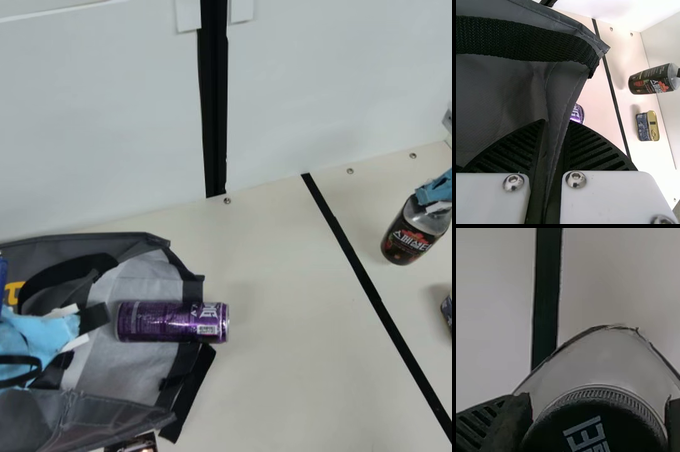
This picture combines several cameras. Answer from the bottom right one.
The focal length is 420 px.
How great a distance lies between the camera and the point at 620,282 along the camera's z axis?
312 mm

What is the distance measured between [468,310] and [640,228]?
140 mm

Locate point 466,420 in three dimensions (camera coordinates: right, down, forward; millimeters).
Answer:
(-25, 20, 108)

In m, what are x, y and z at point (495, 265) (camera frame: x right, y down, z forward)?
(-0.052, -0.054, 0.326)

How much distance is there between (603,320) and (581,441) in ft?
0.714

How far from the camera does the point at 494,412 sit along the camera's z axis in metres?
0.113

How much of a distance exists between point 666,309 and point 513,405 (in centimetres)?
21.2

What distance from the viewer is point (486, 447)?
0.097 m

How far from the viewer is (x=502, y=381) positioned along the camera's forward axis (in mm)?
317

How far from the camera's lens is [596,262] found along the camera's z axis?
1.036 ft

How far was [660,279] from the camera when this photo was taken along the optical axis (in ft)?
1.011

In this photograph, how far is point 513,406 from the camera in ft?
0.378

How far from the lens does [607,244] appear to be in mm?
316

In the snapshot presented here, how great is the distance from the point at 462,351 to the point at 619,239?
14.0cm

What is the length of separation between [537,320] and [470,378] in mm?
65

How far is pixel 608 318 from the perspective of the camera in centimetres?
31.1

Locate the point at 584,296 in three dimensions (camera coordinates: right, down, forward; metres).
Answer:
(0.013, -0.031, 0.314)

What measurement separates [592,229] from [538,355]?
0.329 ft
